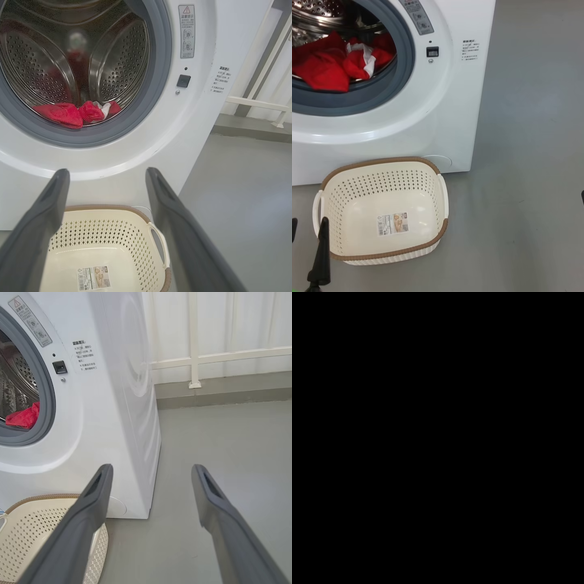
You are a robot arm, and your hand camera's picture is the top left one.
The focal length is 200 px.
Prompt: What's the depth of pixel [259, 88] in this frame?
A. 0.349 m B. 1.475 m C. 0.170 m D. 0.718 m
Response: B

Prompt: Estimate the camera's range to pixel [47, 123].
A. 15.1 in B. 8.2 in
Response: A

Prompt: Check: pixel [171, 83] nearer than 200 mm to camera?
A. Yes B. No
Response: B

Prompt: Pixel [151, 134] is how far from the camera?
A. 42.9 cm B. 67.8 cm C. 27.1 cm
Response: A

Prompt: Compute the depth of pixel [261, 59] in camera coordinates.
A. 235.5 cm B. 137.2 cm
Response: B

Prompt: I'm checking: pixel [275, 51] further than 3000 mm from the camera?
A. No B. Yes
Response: A

